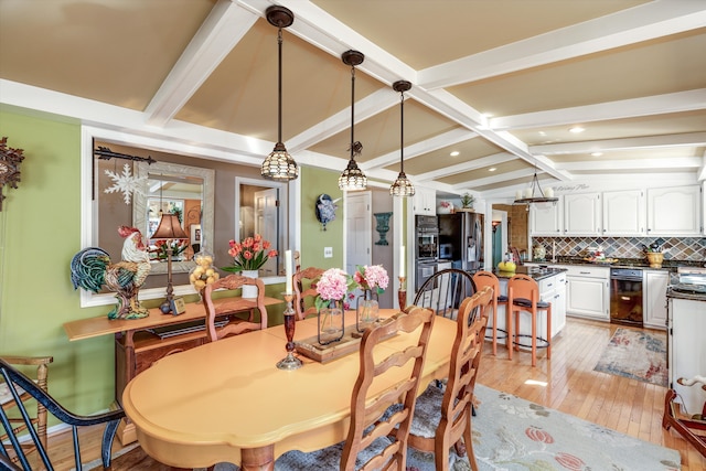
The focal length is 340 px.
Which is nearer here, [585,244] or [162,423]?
[162,423]

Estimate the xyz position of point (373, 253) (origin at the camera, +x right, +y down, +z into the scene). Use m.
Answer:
(0.33, 0.29, 5.57)

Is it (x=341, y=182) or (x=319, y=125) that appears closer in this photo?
(x=341, y=182)

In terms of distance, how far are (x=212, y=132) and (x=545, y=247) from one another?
595 cm

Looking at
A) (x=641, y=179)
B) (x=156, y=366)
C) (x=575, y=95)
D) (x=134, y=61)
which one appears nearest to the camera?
(x=156, y=366)

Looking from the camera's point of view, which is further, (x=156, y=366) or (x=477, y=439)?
(x=477, y=439)

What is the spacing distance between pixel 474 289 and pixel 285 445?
190cm

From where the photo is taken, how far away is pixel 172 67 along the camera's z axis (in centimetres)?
203

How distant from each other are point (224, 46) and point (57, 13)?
2.39ft

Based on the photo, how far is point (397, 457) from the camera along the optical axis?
1.39m

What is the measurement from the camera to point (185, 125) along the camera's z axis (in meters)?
2.77

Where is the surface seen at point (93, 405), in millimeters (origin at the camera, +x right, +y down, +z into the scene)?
(-1915, 1252, 2504)

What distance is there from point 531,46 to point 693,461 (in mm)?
2657

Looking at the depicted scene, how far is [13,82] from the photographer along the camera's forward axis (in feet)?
6.69

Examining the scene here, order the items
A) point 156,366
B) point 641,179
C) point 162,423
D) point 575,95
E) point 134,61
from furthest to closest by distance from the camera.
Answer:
point 641,179 > point 575,95 > point 134,61 > point 156,366 > point 162,423

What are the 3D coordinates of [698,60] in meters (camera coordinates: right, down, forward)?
(2.09, -1.06, 2.06)

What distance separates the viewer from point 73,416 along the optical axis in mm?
1250

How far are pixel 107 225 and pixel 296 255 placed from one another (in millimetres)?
1837

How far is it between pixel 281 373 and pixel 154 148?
88.5 inches

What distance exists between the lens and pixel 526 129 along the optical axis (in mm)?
3381

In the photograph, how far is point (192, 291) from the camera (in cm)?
304

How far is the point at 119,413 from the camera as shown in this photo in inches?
53.9

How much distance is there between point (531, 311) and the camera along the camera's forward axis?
11.7 ft
